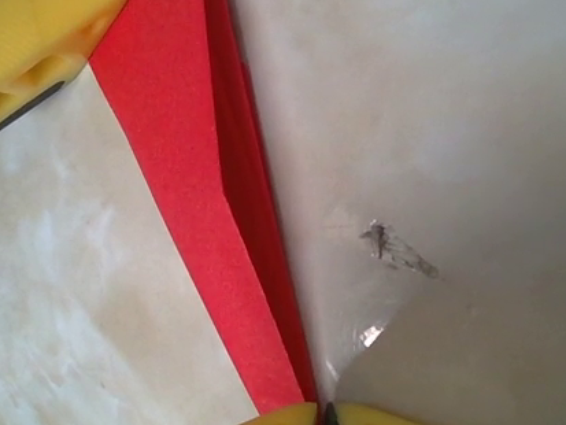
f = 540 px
- Is the distance from the camera to the spot at pixel (x=215, y=299) greater than the distance to the spot at pixel (x=335, y=61)? Write 1 for yes and 0 for no.
- 1
- Estimate depth: the small dark scuff at (x=395, y=247). A rough figure will do.
- 0.08 m
- Which has the lower depth value, the spot at pixel (x=359, y=379) or the spot at pixel (x=544, y=176)?
- The spot at pixel (x=544, y=176)
- Depth reading at the spot at pixel (x=73, y=246)? A rough figure will do.
- 0.14 m
